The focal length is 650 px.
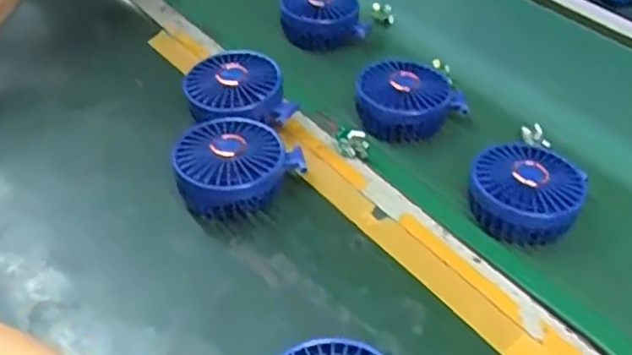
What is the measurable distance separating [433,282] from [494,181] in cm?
10.2

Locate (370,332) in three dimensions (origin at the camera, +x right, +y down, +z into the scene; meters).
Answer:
(0.036, 0.104, 0.437)

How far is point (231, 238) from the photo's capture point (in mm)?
496

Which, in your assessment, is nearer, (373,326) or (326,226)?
(373,326)

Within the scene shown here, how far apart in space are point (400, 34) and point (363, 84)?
1.362 feet

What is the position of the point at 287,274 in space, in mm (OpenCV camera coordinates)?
(-20, 70, 472)

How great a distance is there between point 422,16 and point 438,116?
0.41 metres

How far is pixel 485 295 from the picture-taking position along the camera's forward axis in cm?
46.0

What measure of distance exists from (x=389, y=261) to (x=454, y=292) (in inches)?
2.10

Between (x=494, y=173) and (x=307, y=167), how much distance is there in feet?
0.49

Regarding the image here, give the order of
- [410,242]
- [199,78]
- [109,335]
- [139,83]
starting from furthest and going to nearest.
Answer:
[139,83]
[199,78]
[410,242]
[109,335]

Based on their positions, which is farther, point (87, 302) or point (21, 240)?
point (21, 240)

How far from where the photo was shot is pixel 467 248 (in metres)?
0.49

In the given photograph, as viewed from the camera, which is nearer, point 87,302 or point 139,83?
point 87,302

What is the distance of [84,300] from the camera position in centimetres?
45.6

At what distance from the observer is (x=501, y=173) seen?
0.52m

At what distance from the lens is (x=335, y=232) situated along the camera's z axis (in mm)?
503

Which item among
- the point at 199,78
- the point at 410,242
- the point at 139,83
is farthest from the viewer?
the point at 139,83

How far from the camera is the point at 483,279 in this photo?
1.548 ft

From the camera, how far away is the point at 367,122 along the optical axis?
1.920 feet

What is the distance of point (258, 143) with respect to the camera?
506 millimetres

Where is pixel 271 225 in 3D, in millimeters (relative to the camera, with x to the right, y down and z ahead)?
(-34, 37, 507)

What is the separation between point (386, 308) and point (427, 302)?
3.0 centimetres
